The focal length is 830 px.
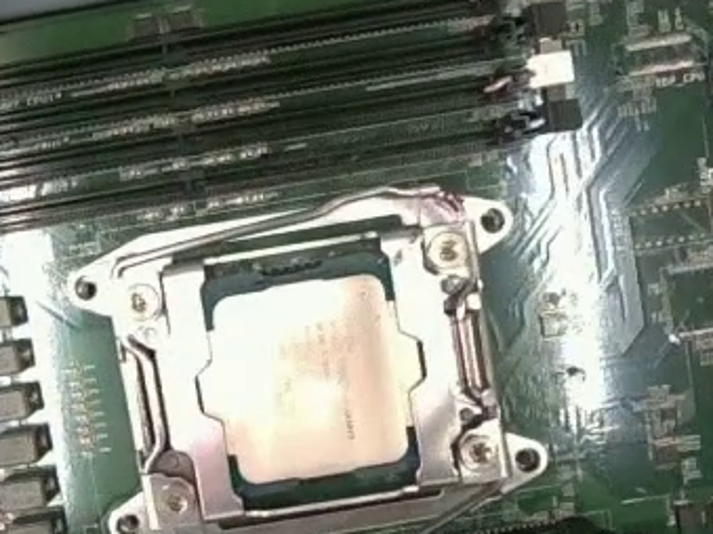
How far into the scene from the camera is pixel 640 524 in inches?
8.07

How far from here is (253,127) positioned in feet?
0.627

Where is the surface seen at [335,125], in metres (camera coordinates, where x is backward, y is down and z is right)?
(-0.193, -0.032, -0.005)

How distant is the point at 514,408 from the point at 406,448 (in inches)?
1.11

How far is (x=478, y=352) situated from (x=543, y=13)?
74 mm

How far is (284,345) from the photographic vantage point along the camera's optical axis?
0.186 meters

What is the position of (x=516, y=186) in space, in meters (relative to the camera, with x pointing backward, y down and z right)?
(-0.200, -0.019, 0.036)

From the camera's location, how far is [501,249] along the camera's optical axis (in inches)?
7.87

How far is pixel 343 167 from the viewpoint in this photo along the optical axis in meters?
0.194

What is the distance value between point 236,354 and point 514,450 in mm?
69

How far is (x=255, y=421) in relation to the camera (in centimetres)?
18.6

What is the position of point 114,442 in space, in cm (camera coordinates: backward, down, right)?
(-18.9, 4.1, -5.7)

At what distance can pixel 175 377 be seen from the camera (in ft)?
0.606

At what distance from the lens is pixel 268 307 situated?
0.608 ft

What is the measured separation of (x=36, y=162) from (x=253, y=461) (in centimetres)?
8.5

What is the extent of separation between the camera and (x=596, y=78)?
0.203m

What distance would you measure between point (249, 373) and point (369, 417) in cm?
2.9

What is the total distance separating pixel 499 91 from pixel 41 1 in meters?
0.106
